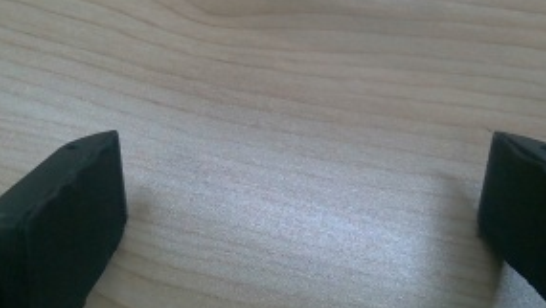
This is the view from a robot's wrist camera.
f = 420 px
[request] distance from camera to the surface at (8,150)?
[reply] 0.109 m.
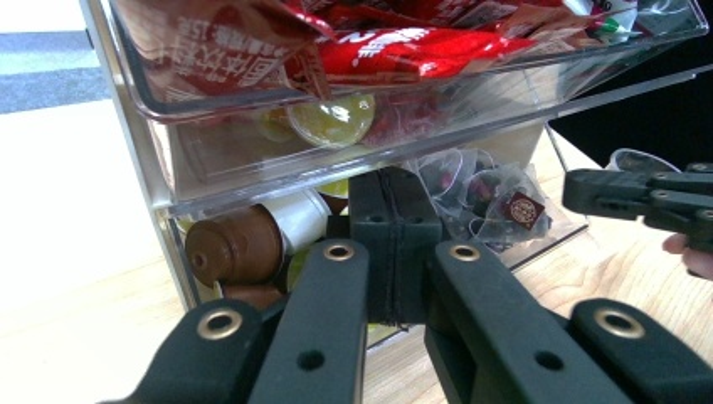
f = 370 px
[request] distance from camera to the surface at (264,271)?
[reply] 0.191 m.
